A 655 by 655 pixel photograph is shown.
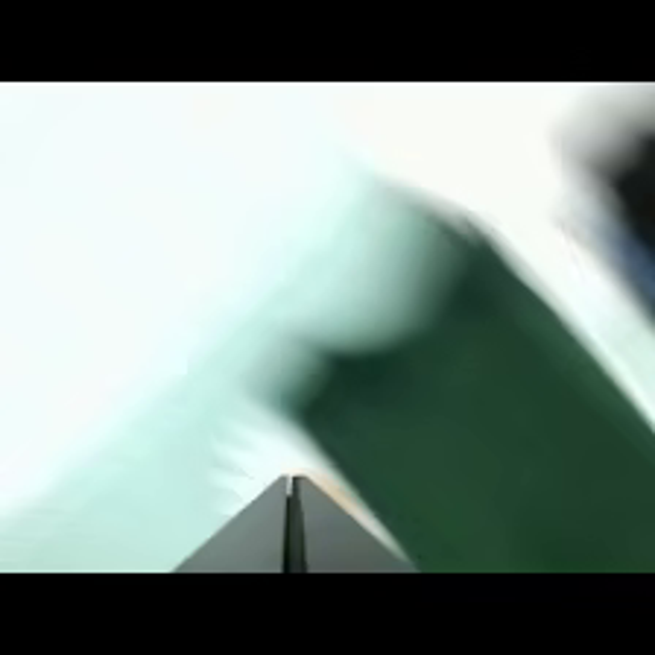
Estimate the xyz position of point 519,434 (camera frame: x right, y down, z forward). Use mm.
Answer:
(158, 48, 453)

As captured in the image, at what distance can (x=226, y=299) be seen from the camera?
1.591ft

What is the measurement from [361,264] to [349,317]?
0.123 feet

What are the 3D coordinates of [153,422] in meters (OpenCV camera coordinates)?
(-0.099, 0.044, 0.506)

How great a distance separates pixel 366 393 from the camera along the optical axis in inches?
18.59

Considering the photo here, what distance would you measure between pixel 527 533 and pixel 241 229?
287 millimetres

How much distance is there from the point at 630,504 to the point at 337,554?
381 mm

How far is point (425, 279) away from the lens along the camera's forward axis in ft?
1.501

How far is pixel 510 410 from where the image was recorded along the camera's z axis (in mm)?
453

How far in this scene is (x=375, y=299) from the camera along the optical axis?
0.466 meters

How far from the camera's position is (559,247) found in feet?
1.443

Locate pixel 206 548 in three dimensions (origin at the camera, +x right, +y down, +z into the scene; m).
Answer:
(-0.017, 0.039, 0.143)

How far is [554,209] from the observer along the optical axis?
438 millimetres

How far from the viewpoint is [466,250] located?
1.477 feet

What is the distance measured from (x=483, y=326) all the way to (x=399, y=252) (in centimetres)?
7.6

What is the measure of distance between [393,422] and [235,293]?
0.145 meters

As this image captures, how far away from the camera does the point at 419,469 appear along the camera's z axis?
1.519ft

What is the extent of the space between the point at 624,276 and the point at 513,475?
0.487 ft
